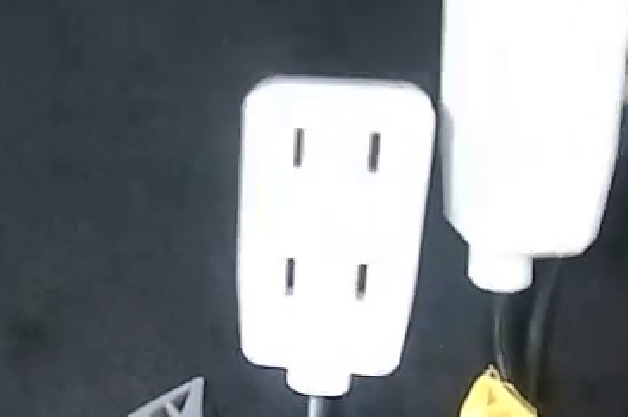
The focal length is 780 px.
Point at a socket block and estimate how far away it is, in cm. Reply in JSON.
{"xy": [335, 233], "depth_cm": 12.2}
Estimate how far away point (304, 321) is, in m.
0.128
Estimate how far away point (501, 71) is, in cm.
11.7
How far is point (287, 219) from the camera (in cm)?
12.0
